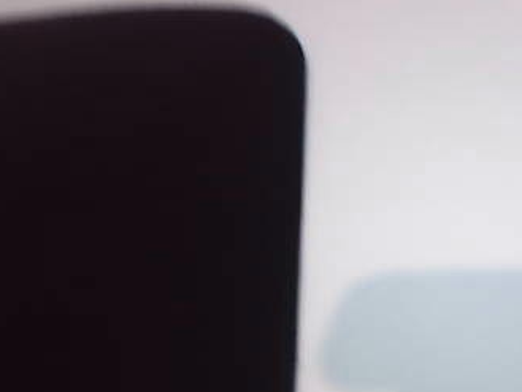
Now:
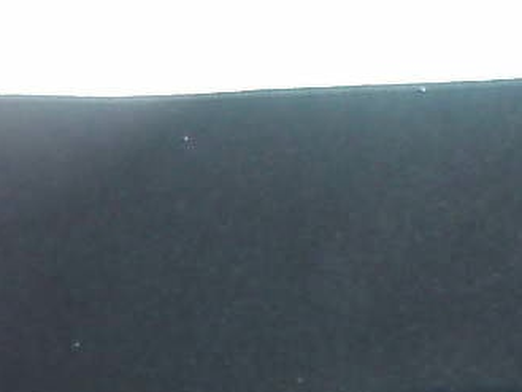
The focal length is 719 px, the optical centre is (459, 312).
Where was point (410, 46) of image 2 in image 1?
out of view
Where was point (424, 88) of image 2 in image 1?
out of view
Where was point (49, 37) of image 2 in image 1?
out of view
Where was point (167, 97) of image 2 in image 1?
out of view
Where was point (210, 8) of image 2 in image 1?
out of view
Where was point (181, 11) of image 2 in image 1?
out of view
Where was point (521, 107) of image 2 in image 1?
out of view
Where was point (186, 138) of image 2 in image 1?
out of view
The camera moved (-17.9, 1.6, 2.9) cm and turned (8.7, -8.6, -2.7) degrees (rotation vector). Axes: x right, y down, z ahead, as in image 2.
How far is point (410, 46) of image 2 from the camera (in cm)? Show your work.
Same point in image 1: out of view, so can't triangulate
Estimated depth ≈ 20.1 cm
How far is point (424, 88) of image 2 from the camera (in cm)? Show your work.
Same point in image 1: out of view, so can't triangulate
Estimated depth ≈ 19.1 cm
